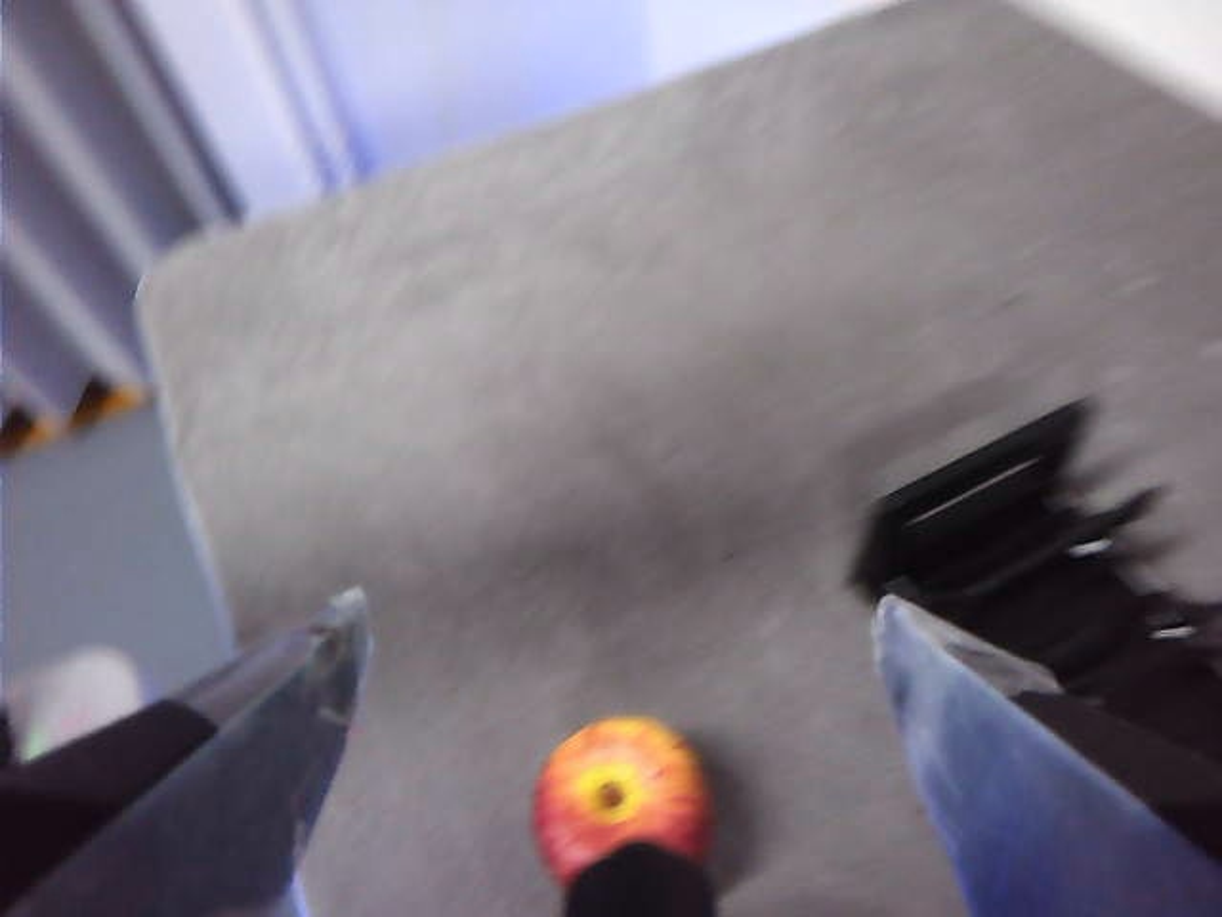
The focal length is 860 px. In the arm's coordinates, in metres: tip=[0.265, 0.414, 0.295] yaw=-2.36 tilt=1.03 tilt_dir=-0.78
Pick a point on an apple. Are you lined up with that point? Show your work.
Apple: at (621, 782)
Spot straight below the gripper: below the picture
Gap right in the picture ≈ 0.000 m
Gap up in the picture ≈ 0.041 m
Picture right, in the arm's axes = (cos(yaw), sin(yaw)) = (cos(-2.36), sin(-2.36)) = (-0.710, -0.704)
Picture up, in the arm's axes = (-sin(yaw), cos(yaw)) = (0.704, -0.710)
Move = gap right · picture right + gap up · picture up = 0.000 · (-0.710, -0.704) + 0.041 · (0.704, -0.710) = (0.029, -0.029) m
Target = tip + move = (0.265, 0.414) + (0.029, -0.029) = (0.294, 0.385) m
Length of the move = √(0.029² + (-0.029)²) = 0.041 m
Lined up (within 0.02 m)? 0.041 ≥ 0.02, so no
